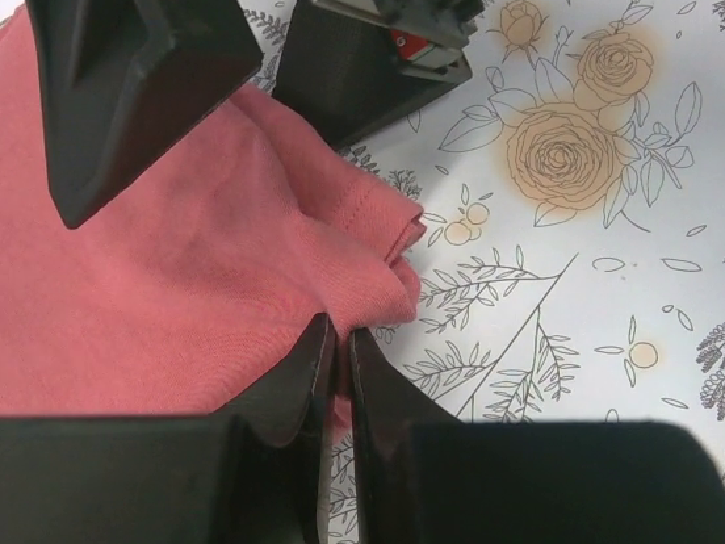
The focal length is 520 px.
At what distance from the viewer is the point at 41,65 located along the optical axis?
0.361 ft

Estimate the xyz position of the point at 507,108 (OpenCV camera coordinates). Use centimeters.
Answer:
(5.6, -6.3, 19.9)

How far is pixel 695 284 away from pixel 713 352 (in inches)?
0.94

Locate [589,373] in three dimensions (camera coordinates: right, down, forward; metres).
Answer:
(0.079, 0.036, 0.183)

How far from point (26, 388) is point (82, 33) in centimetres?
13.5

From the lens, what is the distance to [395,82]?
6.79 inches

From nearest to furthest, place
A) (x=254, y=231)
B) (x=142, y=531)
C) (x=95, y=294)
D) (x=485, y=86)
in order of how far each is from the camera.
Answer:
(x=142, y=531)
(x=254, y=231)
(x=95, y=294)
(x=485, y=86)

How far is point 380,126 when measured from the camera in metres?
0.186

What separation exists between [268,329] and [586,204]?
123 mm

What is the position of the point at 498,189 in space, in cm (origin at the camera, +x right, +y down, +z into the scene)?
(5.1, -3.1, 19.5)

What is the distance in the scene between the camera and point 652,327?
183mm

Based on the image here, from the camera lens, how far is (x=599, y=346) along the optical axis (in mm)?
184

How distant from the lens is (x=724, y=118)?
7.46 inches

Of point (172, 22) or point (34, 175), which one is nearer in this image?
point (172, 22)

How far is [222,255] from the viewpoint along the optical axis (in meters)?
0.165

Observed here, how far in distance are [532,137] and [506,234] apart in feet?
0.128

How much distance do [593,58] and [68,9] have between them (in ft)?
0.588

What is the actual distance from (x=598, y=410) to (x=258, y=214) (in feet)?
0.439

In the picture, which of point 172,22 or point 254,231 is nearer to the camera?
point 172,22

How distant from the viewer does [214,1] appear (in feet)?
0.272

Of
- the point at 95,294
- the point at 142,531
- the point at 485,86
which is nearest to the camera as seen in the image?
the point at 142,531

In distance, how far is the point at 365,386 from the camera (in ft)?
0.309

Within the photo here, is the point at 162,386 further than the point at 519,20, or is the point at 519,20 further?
the point at 519,20
